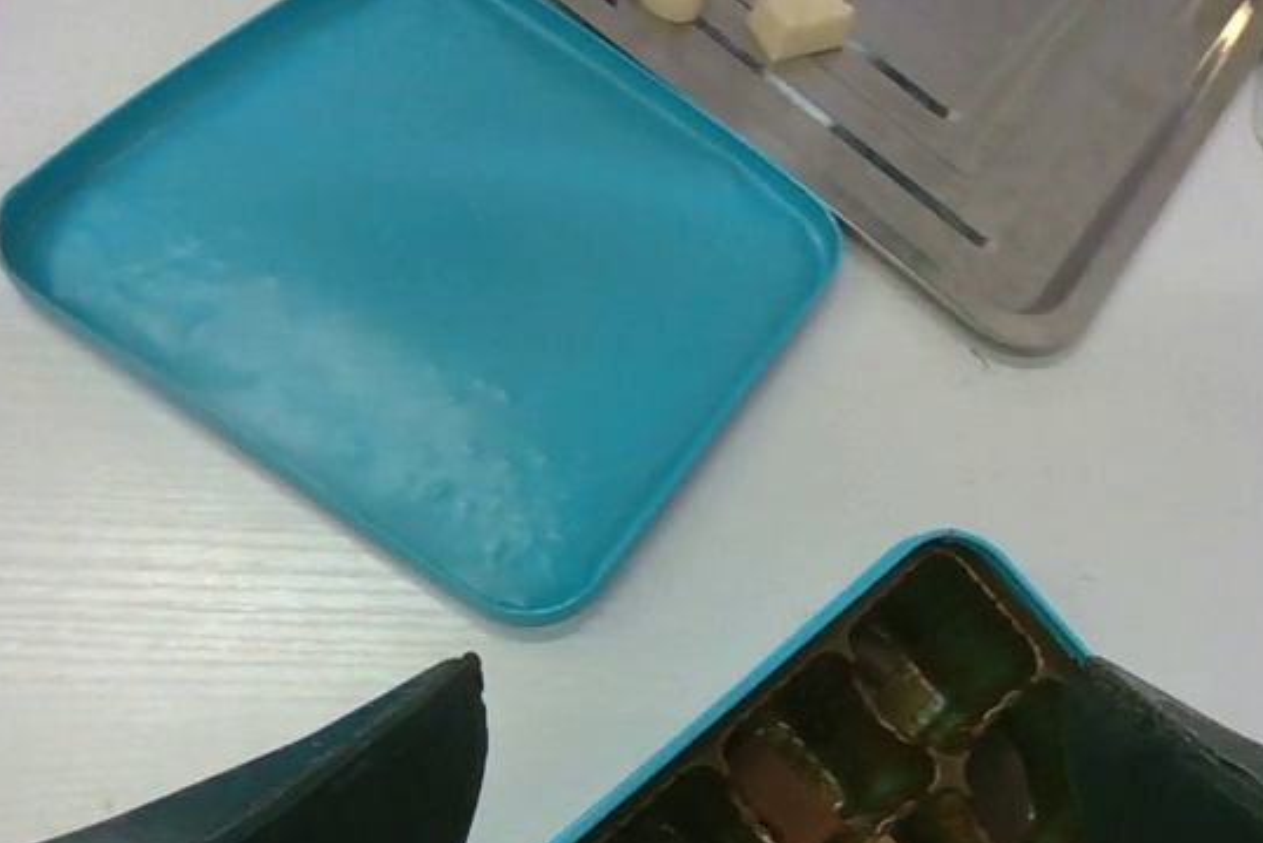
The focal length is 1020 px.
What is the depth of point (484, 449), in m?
0.289
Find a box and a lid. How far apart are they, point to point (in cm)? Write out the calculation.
Box: at (865, 818), depth ≈ 25.4 cm
Lid: at (409, 235), depth ≈ 30.5 cm
Gap in the image plane ≈ 21.0 cm
Depth gap = 30.5 - 25.4 = 5.1 cm
Total distance = √(gap in the image plane² + depth gap²) = √(21.0² + 5.1²) = 21.6 cm
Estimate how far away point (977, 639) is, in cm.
27.4
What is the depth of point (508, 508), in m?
0.285
